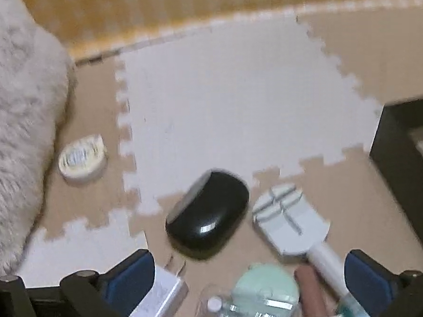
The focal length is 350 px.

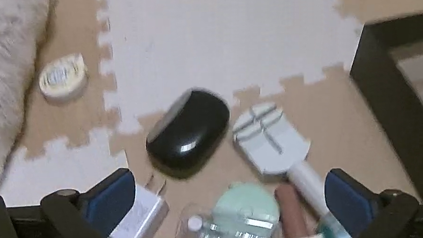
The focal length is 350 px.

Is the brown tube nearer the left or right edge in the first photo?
right
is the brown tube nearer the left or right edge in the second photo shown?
right
